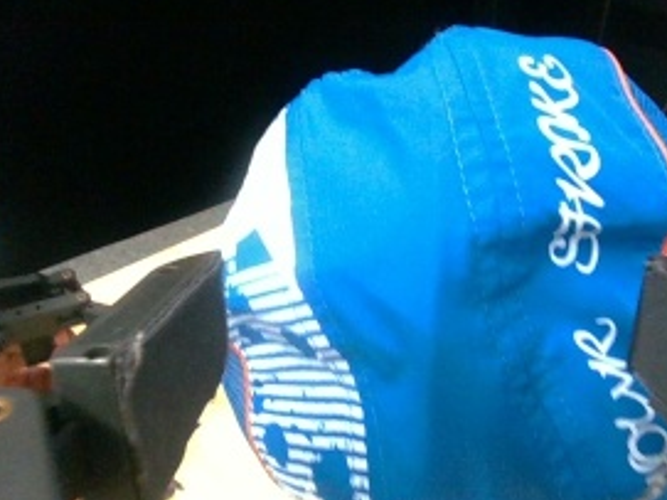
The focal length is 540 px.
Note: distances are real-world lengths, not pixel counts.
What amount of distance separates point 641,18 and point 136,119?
1.20m

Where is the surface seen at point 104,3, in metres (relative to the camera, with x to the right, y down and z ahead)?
(-0.430, -0.466, 1.055)

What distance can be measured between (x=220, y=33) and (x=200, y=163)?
1.023ft

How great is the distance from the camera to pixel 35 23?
3.346 ft

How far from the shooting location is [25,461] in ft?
0.19

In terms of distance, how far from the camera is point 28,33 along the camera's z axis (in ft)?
3.36

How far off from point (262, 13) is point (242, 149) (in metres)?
0.33

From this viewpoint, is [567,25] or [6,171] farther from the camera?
[567,25]

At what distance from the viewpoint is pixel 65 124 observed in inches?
45.04

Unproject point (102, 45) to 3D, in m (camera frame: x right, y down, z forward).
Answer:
(-0.452, -0.402, 1.095)

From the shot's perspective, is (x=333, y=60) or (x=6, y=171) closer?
(x=6, y=171)

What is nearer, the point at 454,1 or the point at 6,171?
the point at 6,171

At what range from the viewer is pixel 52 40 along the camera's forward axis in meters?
1.05

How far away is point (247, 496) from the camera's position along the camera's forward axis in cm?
31.9

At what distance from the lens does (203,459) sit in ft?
1.12

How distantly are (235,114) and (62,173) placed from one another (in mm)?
399

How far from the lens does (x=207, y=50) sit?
1.20m
